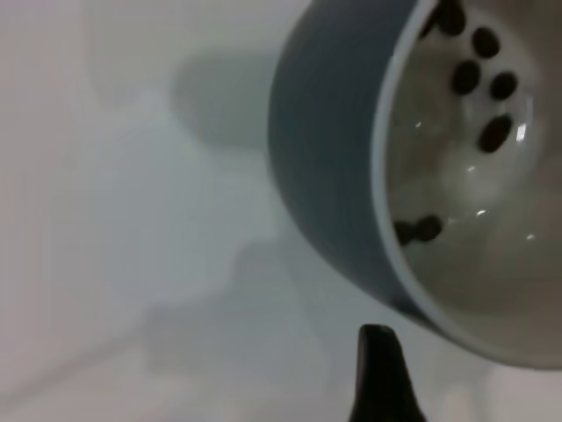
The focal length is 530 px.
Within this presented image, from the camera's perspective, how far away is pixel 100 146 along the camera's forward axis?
0.543 ft

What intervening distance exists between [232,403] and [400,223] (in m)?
0.087

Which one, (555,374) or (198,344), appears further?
(555,374)

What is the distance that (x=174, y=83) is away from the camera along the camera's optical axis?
0.164 metres

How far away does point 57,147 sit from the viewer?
164mm

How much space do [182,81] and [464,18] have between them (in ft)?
0.303

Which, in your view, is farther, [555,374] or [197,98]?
[555,374]

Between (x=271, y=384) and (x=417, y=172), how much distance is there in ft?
0.296

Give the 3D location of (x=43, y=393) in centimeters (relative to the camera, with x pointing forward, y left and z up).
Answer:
(18.0, 7.8, -6.0)

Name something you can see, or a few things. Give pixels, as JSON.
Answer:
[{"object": "cup", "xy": [335, 176]}]

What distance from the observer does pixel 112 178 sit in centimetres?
16.8

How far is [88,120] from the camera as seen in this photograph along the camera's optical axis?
163 mm

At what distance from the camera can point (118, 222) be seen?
17.1 cm

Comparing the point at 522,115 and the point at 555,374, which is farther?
the point at 555,374

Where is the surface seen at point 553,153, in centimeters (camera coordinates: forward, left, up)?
(18.1, -9.3, 2.1)

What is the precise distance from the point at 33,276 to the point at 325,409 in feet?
0.364

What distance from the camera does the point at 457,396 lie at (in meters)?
0.203

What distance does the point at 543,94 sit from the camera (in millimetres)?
180
